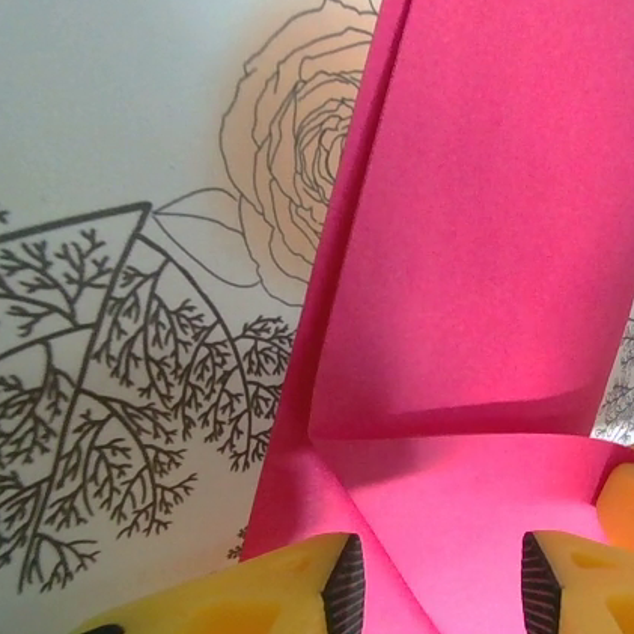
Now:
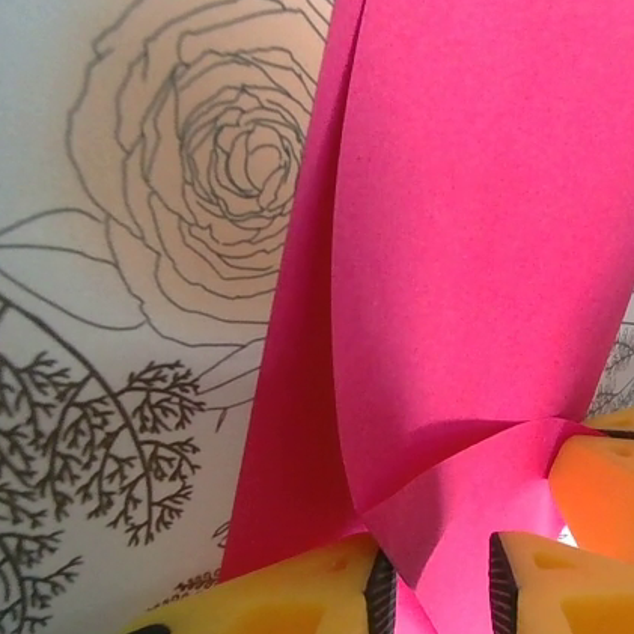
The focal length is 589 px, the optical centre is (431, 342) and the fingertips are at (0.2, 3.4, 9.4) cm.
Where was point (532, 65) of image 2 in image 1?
[547, 77]
